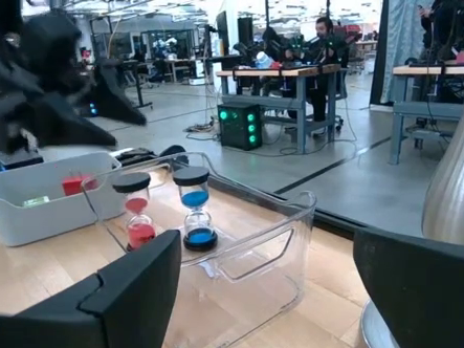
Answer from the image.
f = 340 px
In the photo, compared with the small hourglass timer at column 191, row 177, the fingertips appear lower.
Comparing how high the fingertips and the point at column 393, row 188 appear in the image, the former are lower.
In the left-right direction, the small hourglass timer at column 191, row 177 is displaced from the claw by 6.9 centimetres to the left.
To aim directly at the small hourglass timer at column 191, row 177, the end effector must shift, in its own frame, down.
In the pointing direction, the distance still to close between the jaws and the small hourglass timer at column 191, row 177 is 28.8 centimetres.
